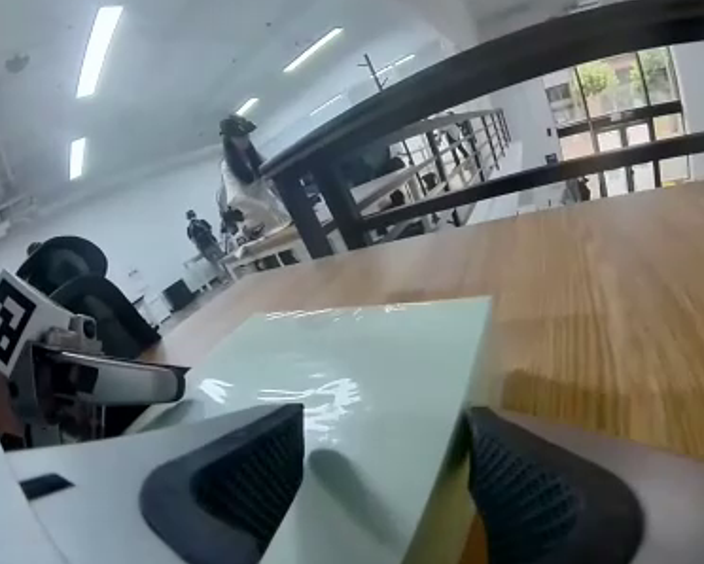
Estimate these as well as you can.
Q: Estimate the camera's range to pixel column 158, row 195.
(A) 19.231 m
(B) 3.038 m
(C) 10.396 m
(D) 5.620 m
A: D
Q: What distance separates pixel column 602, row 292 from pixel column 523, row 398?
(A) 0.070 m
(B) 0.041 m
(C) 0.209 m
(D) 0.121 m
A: D
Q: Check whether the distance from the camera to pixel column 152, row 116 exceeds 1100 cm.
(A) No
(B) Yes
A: A
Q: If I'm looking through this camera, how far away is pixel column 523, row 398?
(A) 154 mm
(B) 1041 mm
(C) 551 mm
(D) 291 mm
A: A
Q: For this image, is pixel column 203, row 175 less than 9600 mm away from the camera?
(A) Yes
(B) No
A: A
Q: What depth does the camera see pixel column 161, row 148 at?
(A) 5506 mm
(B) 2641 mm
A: A
